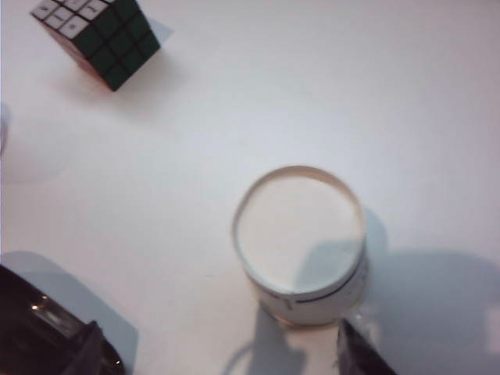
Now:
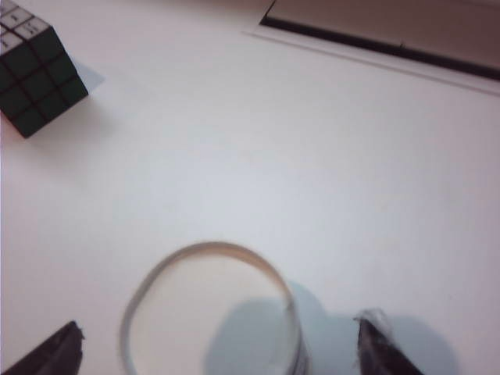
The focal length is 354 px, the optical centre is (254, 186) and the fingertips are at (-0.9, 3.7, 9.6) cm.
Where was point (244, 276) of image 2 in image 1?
[320, 191]
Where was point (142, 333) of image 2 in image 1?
[247, 233]
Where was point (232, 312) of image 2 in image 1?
[313, 217]
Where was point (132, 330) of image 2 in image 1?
[240, 231]
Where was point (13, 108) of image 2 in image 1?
[103, 66]
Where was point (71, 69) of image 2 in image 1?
[146, 25]
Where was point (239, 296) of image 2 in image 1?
[317, 206]
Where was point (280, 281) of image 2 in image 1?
[348, 193]
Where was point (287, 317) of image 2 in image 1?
[355, 219]
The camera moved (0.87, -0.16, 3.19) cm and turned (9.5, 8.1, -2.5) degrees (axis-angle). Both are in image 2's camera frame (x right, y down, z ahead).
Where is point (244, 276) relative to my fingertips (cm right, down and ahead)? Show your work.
Match in image 1: (320, 191)
Lens distortion: small
With the camera's turn undone = (320, 191) rotated by (-9.5, -8.1, 2.5) degrees = (268, 252)
Disparity in x = 268 - 244 = 24 px
Pixels from centre = 268 - 254 = 14 px
Depth = (focal length * move right - pixels from centre * move ahead) / disparity = (354 * 0.87 - 14 * 3.19) / 24 = (307.98 - 44.66) / 24 = 263.32 / 24 = 11.0 cm
Right of the camera = (x - centre x) * depth / focal length = (244 - 254) * 11.0 / 354 = -0.3 cm
Down from the camera = (y - centre y) * depth / focal length = (276 - 186) * 11.0 / 354 = 2.8 cm
Offset = (right, down, depth) - fingertips = (-0.3, 2.8, 11.0) - (-0.9, 3.7, 9.6) = (0.6, -0.9, 1.4) cm
Would closing now pinch that exact spot? no
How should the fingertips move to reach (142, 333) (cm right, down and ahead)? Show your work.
Match in image 1: (247, 233)
Lens distortion: small
With the camera's turn undone = (247, 233) rotated by (-9.5, -8.1, 2.5) degrees = (192, 294)
Disparity in x = 192 - 142 = 50 px
Pixels from centre = 192 - 254 = -62 px
Depth = (focal length * move right - pixels from centre * move ahead) / disparity = (354 * 0.87 - (-62) * 3.19) / 50 = (307.98 - (-197.78)) / 50 = 505.76 / 50 = 10.1 cm
Right of the camera = (x - centre x) * depth / focal length = (142 - 254) * 10.1 / 354 = -3.2 cm
Down from the camera = (y - centre y) * depth / focal length = (333 - 186) * 10.1 / 354 = 4.2 cm
Offset = (right, down, depth) - fingertips = (-3.2, 4.2, 10.1) - (-0.9, 3.7, 9.6) = (-2.3, 0.5, 0.5) cm
Would closing now pinch that exact spot? maybe
